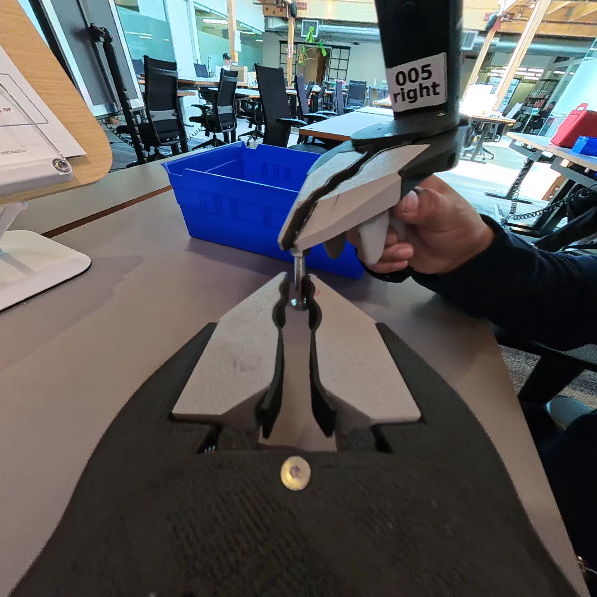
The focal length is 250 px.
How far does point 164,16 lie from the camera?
499.6cm

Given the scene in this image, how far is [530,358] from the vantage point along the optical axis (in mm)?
1285

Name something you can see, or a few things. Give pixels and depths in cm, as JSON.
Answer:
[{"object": "nut", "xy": [300, 252], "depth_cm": 13.0}, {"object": "grey table", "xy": [129, 291], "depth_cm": 28.2}, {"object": "blue bin", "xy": [232, 206], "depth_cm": 31.9}]

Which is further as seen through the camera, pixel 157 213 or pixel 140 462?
pixel 157 213

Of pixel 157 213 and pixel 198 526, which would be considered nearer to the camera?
pixel 198 526

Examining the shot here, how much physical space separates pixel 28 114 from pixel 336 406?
1.154 feet

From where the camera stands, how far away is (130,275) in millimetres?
303

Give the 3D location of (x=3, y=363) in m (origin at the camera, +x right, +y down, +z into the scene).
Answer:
(-0.241, 0.053, 0.205)

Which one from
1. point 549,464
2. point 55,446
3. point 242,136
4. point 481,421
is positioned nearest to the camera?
point 55,446

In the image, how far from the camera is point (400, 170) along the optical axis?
0.13m

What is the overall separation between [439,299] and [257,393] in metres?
0.32

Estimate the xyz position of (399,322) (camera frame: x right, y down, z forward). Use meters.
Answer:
(0.114, 0.027, 0.282)

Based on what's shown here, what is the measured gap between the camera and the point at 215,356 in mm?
81

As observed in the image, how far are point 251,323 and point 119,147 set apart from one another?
15.481ft

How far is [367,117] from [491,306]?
2.90m

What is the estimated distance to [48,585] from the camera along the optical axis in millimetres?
40

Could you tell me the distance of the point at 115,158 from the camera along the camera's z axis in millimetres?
3167

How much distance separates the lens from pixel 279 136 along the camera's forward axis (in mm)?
2062
